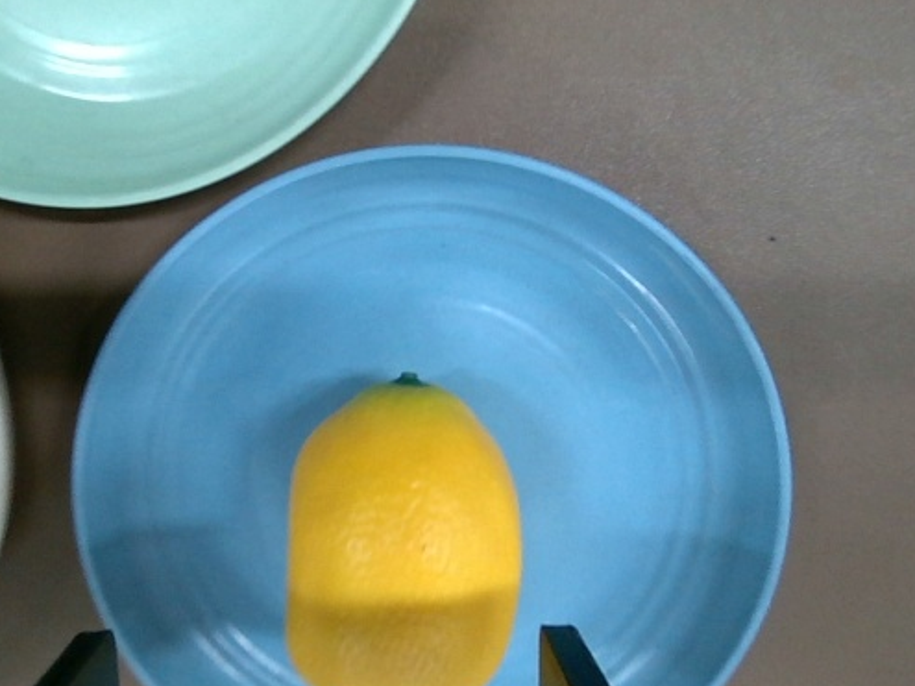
- tool tip to the lemon near column 407, row 550: 2.7 cm
- Euclidean distance to the blue plate near column 649, row 379 from fingertips: 11.2 cm
